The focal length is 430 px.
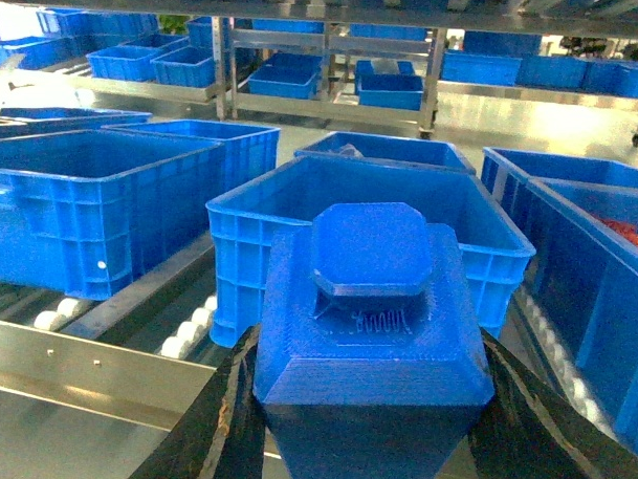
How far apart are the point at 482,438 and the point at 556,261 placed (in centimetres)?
60.0

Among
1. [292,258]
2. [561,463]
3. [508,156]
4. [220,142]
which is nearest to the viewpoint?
[561,463]

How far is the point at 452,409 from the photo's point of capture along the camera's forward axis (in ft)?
0.234

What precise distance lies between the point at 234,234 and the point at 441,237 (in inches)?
13.53

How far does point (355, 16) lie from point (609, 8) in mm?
542

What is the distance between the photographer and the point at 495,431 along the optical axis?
6.9 cm

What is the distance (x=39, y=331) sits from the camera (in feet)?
1.422

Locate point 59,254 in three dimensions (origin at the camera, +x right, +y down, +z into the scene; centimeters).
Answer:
(-31.5, 1.8, 51.3)

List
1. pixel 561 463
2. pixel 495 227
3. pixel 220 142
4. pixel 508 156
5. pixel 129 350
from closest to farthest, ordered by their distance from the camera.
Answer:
pixel 561 463 → pixel 129 350 → pixel 495 227 → pixel 220 142 → pixel 508 156

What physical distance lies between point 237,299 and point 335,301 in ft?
1.262

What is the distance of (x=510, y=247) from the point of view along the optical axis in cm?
41.5

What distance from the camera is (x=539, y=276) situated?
643mm

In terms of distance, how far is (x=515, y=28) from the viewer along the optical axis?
97.5cm

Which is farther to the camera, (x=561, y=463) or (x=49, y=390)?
(x=49, y=390)

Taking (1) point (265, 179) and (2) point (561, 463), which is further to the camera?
(1) point (265, 179)

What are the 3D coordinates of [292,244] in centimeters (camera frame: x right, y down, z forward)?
(-0.5, 0.1, 8.9)

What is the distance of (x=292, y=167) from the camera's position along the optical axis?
693mm

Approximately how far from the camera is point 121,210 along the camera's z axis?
52.0 cm

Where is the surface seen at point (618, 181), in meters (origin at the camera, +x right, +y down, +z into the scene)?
(0.752, -0.145, 1.054)

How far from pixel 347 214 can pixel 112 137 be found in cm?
95.2

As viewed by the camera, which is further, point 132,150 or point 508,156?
point 508,156

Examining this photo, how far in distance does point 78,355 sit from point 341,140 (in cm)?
96.2

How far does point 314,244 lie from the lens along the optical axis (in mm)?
74
